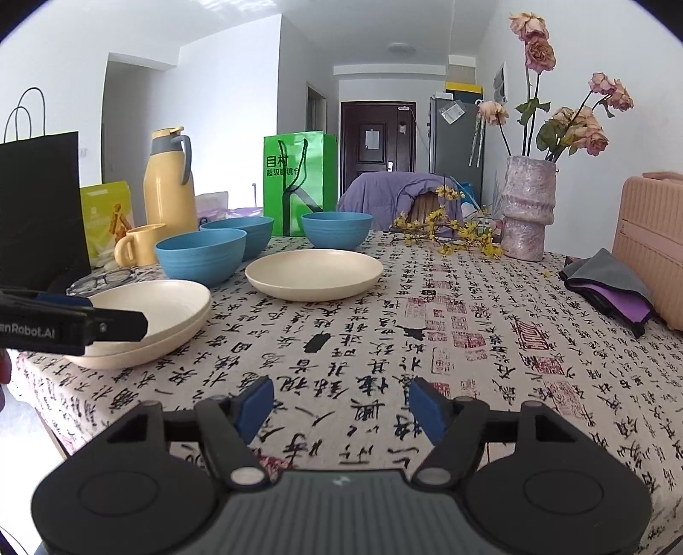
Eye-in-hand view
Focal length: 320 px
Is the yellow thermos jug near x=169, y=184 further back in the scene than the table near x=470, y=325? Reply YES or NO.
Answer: YES
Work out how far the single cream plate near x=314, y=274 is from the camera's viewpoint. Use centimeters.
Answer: About 51.2 cm
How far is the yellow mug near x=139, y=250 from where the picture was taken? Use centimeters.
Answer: About 56.7 cm
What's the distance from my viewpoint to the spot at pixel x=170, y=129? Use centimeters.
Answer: About 62.0 cm
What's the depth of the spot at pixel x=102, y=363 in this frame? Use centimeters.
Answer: About 22.2 cm
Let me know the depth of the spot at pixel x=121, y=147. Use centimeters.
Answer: About 305.3 cm
